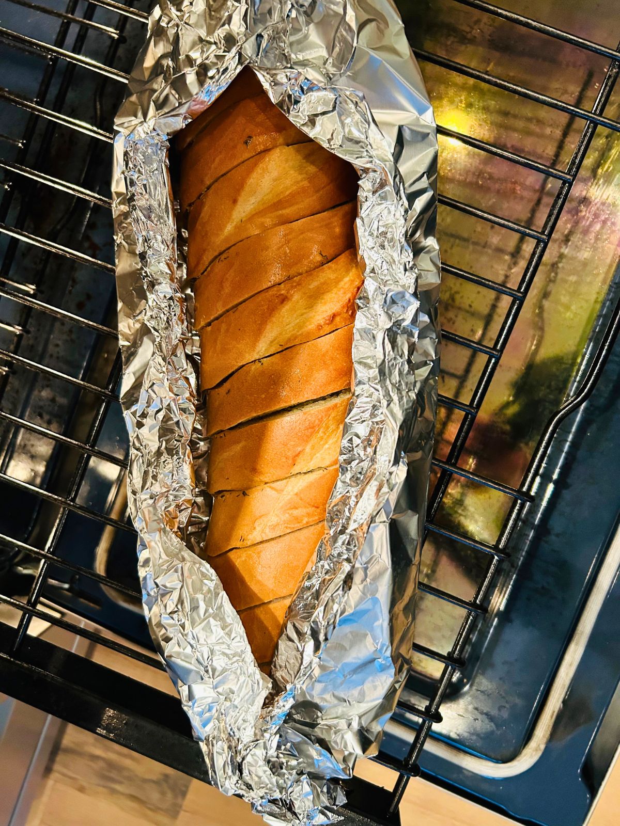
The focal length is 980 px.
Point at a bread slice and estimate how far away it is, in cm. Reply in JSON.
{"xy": [265, 199], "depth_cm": 41.0}
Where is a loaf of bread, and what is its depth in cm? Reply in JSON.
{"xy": [267, 342], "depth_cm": 40.8}
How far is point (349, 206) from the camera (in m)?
0.414
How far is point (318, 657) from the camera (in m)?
0.396
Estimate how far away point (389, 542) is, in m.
0.400
